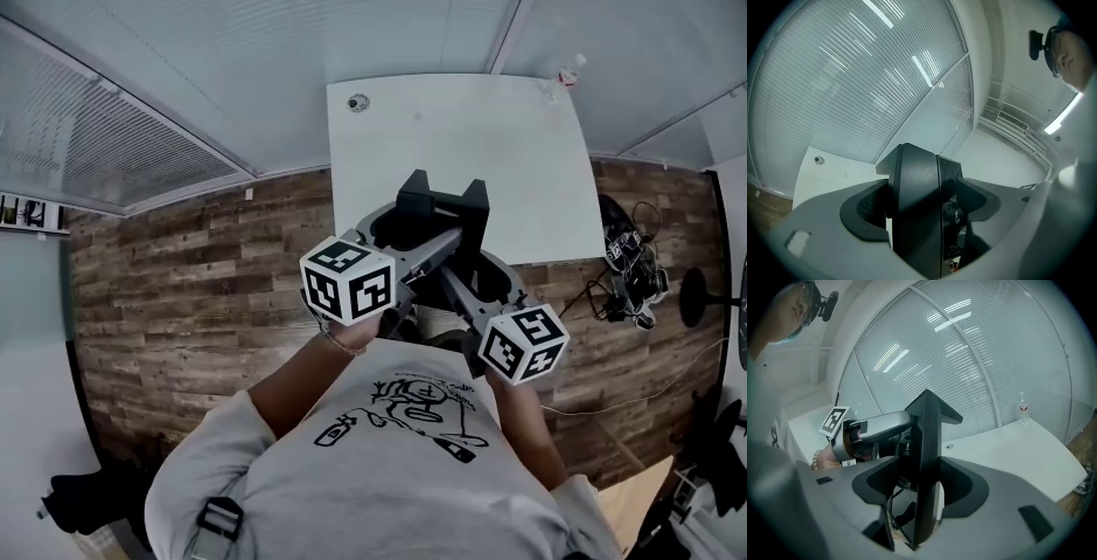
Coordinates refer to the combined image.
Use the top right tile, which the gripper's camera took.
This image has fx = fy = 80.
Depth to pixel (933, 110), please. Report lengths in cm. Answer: approx. 86.0 centimeters
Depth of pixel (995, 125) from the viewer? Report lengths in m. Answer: approx. 1.908 meters
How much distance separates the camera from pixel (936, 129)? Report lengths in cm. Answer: approx. 107.4 centimeters
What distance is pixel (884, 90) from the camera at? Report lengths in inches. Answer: approx. 18.3 inches
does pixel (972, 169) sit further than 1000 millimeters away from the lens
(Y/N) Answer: Y
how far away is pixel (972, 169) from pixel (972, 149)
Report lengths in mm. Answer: approx. 617 millimeters
